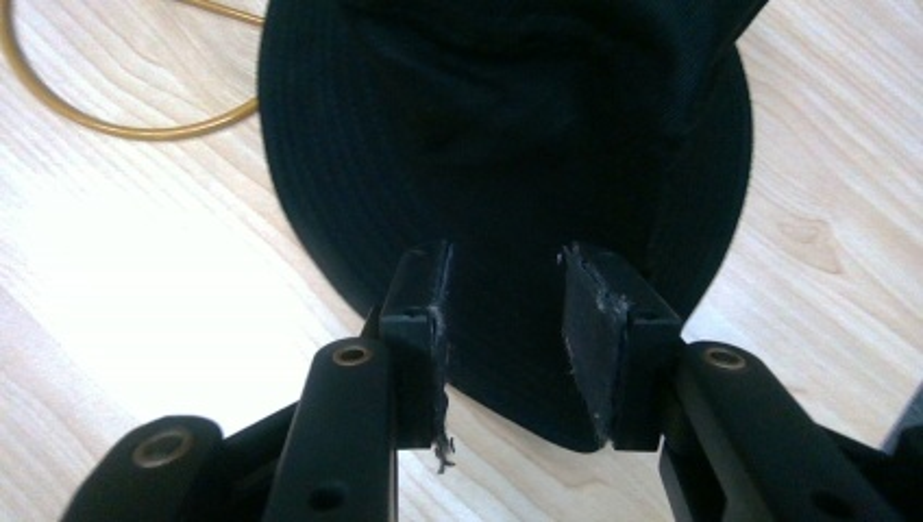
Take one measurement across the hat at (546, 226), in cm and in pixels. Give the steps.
True span ≈ 21.3 cm
Edges: (294, 226), (732, 226)
Apparent span = 732 − 294 = 438 px
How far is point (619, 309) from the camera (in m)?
0.078
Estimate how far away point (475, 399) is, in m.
0.208
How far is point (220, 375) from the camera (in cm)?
21.1
